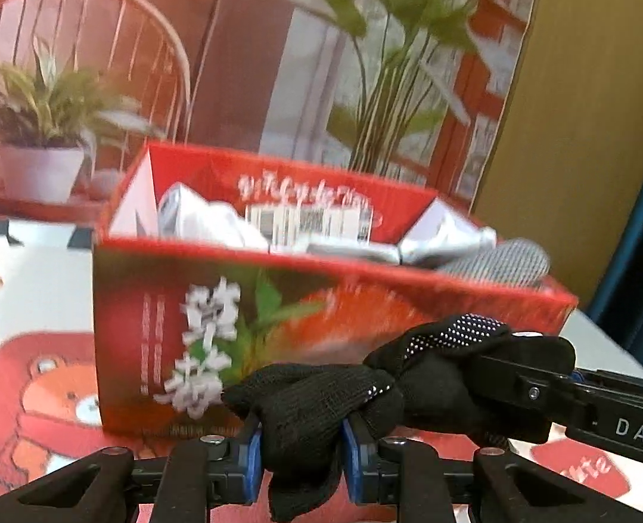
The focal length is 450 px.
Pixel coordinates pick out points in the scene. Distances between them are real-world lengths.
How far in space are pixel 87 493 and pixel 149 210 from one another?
0.320 m

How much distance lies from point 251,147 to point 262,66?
0.408 feet

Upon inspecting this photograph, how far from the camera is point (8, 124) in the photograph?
52.0 cm

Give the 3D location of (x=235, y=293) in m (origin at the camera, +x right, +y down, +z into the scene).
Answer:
(-0.042, 0.015, 0.215)

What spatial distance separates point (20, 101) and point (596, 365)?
2.866ft

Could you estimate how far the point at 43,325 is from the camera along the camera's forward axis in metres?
0.308

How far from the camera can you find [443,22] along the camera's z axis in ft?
2.070

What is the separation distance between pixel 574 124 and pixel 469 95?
0.671 feet

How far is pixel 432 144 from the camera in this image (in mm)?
723

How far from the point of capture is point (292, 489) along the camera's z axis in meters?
0.133

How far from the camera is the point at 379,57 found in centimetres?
63.8

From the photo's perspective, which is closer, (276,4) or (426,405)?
(426,405)

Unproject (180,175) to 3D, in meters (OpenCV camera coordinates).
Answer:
(-0.131, -0.083, 0.402)

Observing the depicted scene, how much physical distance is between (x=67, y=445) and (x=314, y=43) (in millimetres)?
597

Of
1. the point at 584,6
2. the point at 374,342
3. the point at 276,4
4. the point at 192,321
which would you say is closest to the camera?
the point at 192,321

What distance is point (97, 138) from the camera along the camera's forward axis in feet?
1.897

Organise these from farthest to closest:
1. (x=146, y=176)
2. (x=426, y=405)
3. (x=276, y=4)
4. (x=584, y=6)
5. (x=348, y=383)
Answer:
(x=584, y=6) > (x=276, y=4) > (x=146, y=176) > (x=426, y=405) > (x=348, y=383)

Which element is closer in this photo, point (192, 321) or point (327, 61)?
point (192, 321)

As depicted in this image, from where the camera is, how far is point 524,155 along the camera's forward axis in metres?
0.741

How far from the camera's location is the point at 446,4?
2.020ft

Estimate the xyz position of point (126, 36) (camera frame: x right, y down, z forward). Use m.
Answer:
(-0.265, -0.323, 0.525)

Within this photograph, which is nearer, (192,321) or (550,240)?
(192,321)

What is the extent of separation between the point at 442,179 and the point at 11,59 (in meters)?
0.722
